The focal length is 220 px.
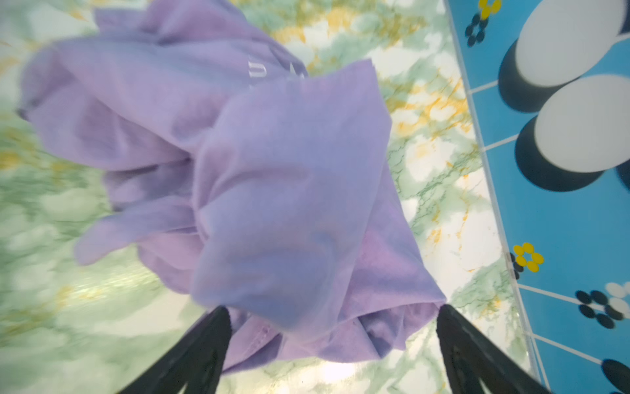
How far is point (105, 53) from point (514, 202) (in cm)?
38.1

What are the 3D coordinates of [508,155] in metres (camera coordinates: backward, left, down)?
(-0.265, -0.211, -0.040)

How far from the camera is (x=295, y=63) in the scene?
0.583 feet

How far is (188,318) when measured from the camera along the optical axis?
17.2 centimetres

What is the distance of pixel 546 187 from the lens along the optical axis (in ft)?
0.766

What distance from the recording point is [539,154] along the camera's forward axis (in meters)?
0.234

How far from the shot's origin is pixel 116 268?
0.167m

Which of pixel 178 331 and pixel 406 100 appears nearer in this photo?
pixel 178 331

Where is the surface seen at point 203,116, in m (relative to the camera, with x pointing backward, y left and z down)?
(-0.126, 0.073, -0.040)

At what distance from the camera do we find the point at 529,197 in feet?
0.822

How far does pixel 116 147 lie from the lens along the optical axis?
0.139 m

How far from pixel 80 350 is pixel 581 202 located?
1.414 feet

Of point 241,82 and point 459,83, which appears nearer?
point 241,82

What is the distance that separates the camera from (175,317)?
17.1 cm

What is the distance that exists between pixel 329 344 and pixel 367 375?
0.068m

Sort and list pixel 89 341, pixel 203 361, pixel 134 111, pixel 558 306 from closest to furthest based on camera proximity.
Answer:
pixel 203 361 → pixel 134 111 → pixel 89 341 → pixel 558 306

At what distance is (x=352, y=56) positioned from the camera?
0.716ft

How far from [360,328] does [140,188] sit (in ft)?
0.579

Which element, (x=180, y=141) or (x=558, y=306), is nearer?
(x=180, y=141)

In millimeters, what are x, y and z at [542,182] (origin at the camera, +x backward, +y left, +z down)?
(-236, -225, -9)

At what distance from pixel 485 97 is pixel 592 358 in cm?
28.6

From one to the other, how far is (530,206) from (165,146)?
0.356 m

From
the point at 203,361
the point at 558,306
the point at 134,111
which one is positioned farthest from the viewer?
the point at 558,306
